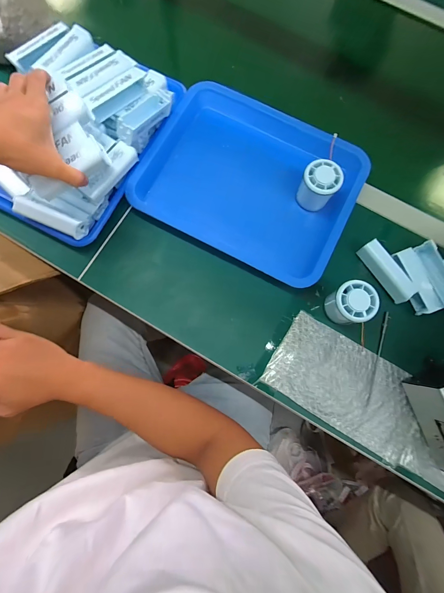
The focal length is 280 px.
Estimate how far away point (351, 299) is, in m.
0.378
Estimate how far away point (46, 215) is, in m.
0.405
